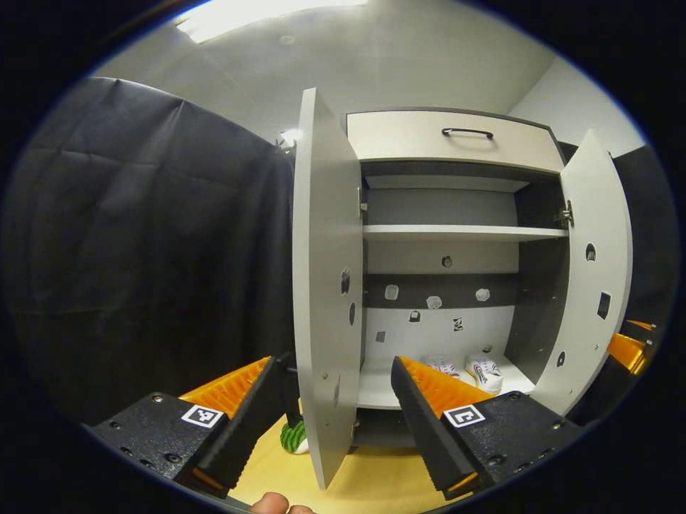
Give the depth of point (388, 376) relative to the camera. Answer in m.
0.565 m
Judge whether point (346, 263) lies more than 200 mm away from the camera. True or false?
True
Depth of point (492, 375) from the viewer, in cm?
38.3 cm
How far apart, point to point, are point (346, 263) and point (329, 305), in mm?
87 mm
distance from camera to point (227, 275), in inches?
26.2 in
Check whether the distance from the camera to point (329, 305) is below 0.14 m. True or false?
False
